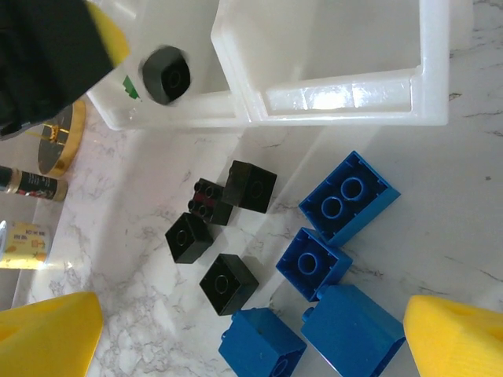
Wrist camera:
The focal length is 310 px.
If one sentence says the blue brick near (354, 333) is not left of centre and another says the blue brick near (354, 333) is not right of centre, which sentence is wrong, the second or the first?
The second
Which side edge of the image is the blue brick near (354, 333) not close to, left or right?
Left
